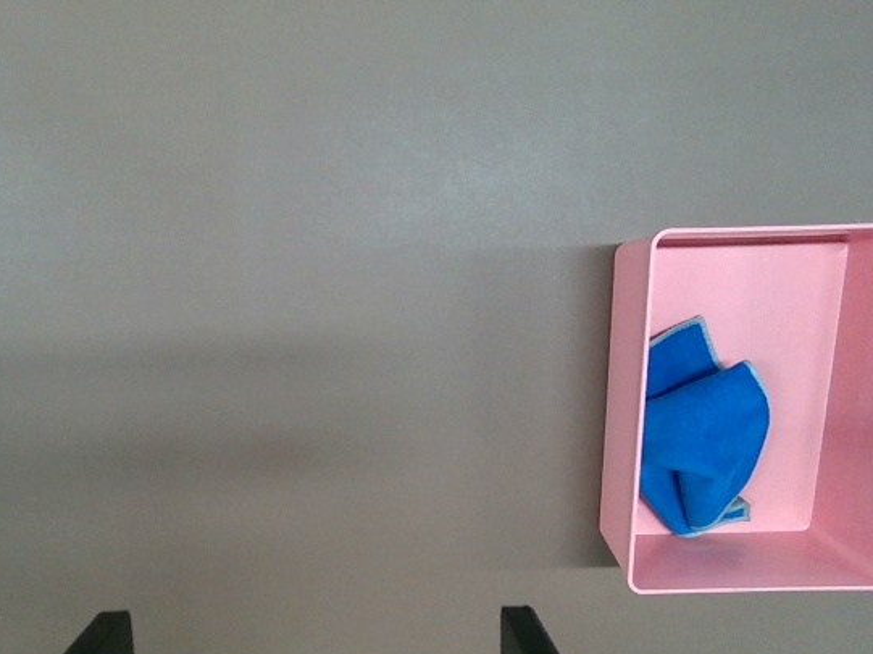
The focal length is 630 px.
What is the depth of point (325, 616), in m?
0.686
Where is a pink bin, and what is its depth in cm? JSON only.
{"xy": [781, 294], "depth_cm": 60.3}
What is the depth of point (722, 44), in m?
0.558
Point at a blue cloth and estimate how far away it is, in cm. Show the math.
Position in the image: (705, 420)
Endpoints: (699, 533), (711, 347)
Apparent size = sqrt((711 - 699)^2 + (533 - 347)^2) = 186 px
True size ≈ 18.5 cm
Distance from the camera = focal length * true size / apparent size = 630 * 18.5 / 186 = 62.7 cm
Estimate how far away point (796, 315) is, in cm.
60.7
